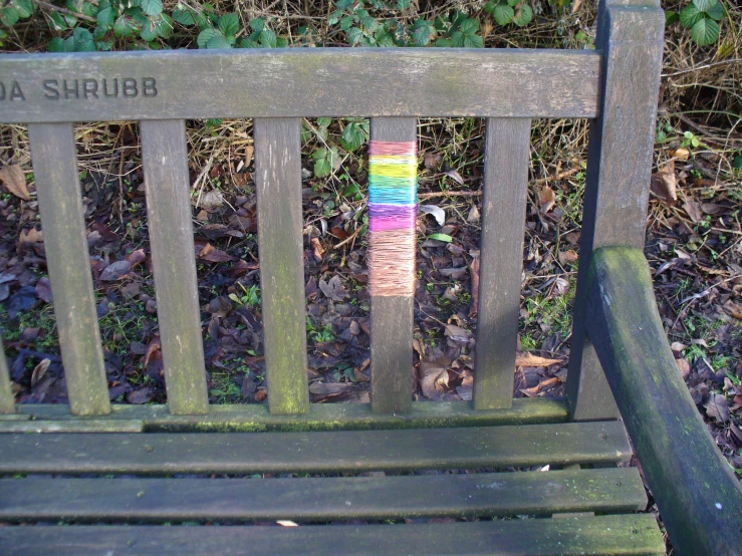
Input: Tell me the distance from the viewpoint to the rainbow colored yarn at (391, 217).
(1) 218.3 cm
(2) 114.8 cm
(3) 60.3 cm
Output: 2
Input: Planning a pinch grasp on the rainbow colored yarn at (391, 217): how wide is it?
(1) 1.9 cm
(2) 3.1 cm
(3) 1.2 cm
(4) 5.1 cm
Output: 4
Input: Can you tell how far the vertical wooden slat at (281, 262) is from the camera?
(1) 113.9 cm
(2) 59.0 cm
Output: 1
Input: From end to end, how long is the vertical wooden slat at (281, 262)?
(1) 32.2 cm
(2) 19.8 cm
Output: 1
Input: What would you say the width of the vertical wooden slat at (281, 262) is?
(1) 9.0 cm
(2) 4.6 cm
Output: 2
